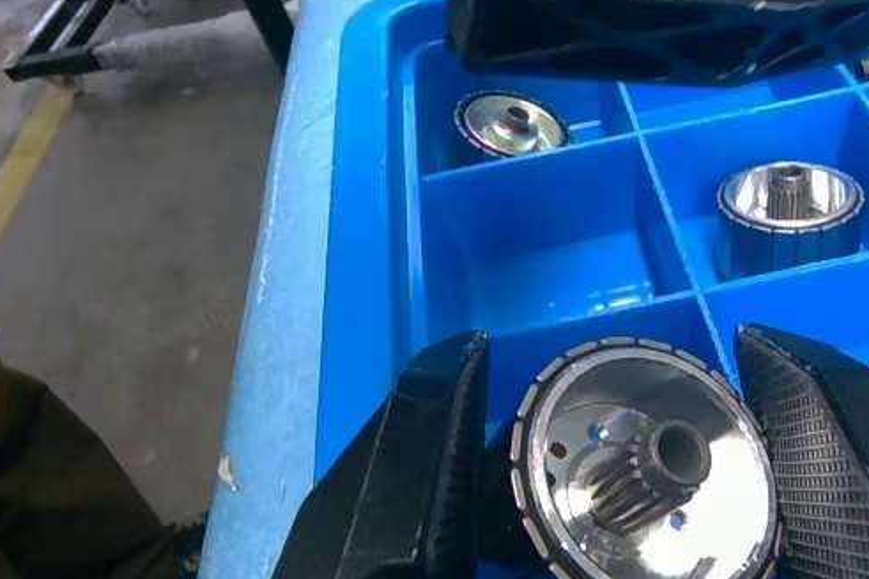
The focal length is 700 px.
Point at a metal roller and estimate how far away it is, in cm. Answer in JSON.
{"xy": [786, 213], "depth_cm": 16.3}
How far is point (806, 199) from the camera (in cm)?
16.4
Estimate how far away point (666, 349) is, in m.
0.098
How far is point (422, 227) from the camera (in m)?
0.154
